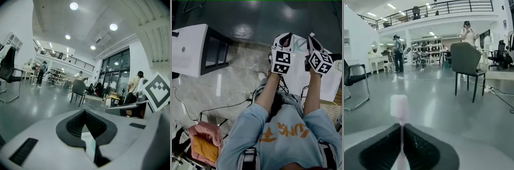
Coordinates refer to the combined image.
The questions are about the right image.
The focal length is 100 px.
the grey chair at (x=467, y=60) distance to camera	1.2 m
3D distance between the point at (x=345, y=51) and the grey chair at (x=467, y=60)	3.5 m
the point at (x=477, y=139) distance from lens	0.8 m
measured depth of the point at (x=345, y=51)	2.3 m
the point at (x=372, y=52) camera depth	3.7 m
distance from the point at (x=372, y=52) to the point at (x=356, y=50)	0.9 m
